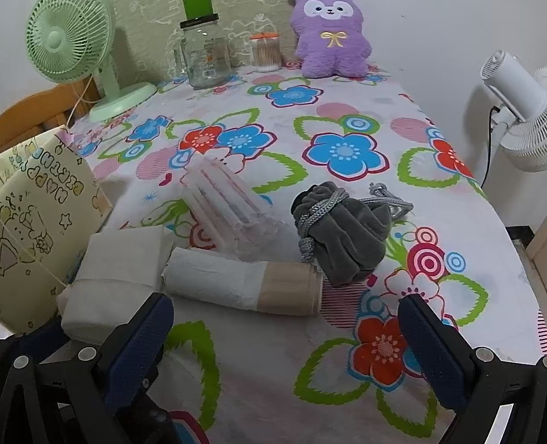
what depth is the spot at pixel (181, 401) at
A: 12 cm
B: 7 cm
A
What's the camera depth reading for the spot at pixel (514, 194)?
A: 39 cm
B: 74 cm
B
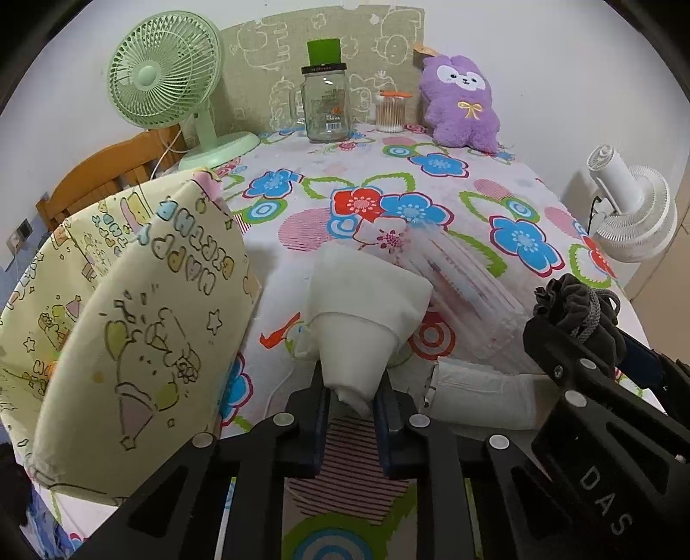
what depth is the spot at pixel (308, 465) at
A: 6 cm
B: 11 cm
A
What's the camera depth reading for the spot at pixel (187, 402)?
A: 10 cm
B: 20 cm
A
